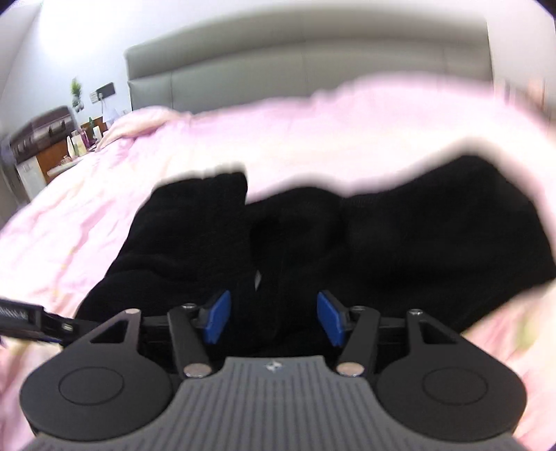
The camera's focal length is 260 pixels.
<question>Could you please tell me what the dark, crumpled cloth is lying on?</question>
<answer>On the bed</answer>
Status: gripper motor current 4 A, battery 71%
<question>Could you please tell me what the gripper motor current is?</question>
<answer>The gripper motor current is 4 A.</answer>
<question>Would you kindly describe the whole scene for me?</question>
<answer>A dark, crumpled piece of cloth is spread across a bed with pale pinkish bedding and a grey padded headboard. To the left of the bed is a nightstand with several small items on it. A black gripper with light blue fingertips is visible at the bottom of the view.</answer>
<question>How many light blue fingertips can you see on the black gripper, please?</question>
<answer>Two</answer>
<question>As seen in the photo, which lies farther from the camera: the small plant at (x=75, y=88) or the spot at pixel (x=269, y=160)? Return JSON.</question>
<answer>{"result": "small plant at (x=75, y=88)"}</answer>
